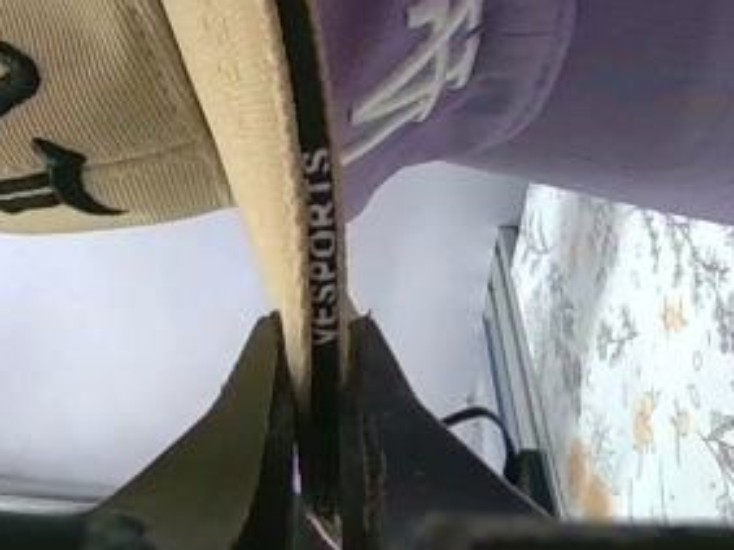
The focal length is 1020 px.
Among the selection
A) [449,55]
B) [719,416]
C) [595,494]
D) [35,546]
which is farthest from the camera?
[595,494]

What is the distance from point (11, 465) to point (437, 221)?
16.09 inches

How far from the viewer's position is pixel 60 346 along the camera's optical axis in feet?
2.497

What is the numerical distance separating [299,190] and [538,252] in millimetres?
486

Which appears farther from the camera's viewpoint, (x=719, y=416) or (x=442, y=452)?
(x=719, y=416)

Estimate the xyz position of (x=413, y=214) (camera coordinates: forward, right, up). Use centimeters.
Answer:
(69.9, 3.2, 4.2)

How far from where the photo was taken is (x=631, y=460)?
1.272 ft

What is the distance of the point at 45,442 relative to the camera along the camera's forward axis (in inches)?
32.01

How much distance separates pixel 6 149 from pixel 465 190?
53.9 cm

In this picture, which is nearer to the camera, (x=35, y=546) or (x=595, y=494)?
(x=35, y=546)

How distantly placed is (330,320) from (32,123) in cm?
8.0

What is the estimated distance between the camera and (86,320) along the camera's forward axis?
749mm

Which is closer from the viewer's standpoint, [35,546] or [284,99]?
[35,546]

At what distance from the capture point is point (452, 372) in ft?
2.529

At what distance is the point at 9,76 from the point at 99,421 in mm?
677

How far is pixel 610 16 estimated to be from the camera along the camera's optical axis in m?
0.161

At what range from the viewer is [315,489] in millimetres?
107

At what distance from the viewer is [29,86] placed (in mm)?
158

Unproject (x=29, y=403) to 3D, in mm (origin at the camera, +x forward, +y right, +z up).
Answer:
(792, -264, -100)

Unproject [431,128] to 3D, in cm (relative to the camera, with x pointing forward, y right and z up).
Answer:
(17.2, 1.1, 2.5)

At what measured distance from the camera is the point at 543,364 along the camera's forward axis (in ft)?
1.772

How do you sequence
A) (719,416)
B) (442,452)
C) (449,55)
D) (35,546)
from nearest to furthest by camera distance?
(35,546) < (442,452) < (449,55) < (719,416)

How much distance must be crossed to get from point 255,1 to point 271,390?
0.137 ft
